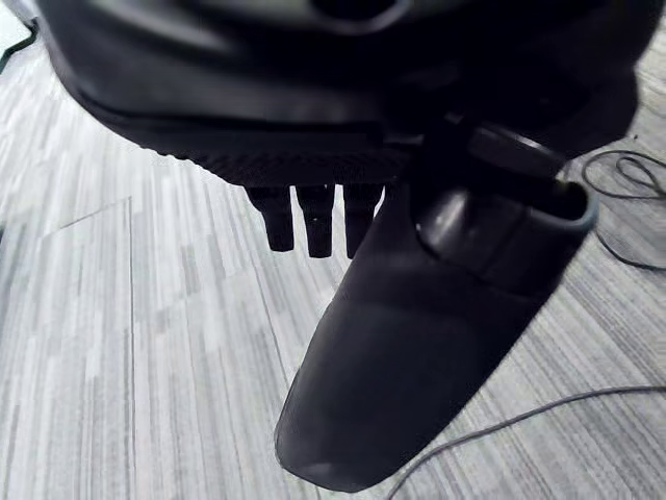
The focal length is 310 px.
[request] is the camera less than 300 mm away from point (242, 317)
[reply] No.
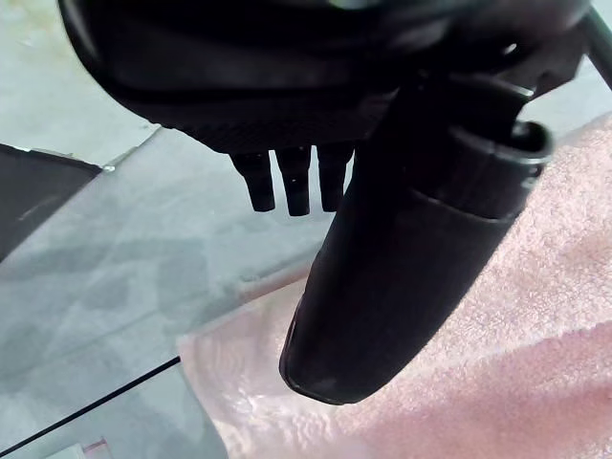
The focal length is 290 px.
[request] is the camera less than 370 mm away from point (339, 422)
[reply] Yes.
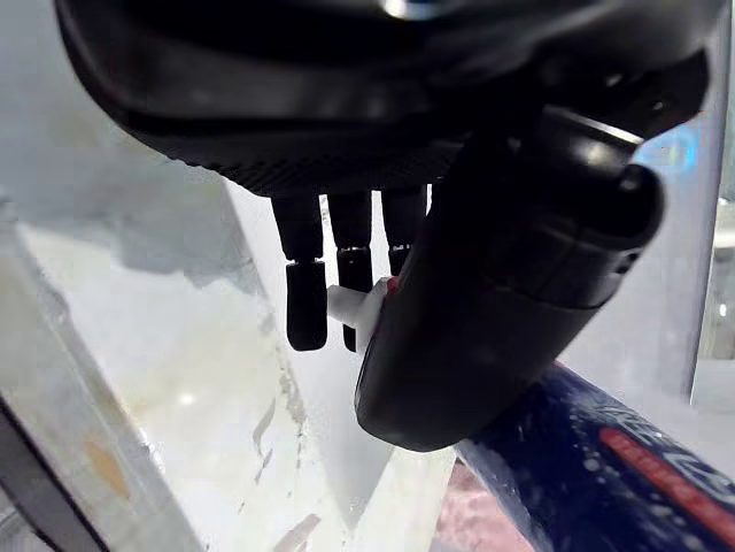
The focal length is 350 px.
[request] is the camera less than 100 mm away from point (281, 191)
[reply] Yes.
